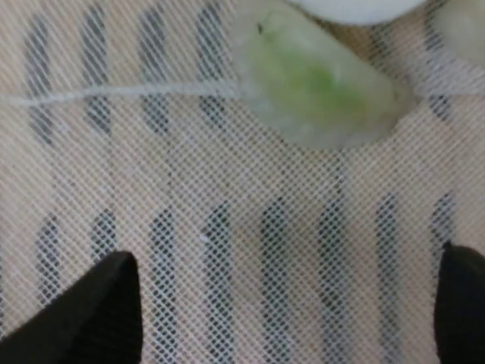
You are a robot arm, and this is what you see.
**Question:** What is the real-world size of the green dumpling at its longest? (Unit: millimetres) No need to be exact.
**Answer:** 41 mm

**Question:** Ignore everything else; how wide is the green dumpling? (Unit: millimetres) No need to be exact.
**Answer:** 25 mm

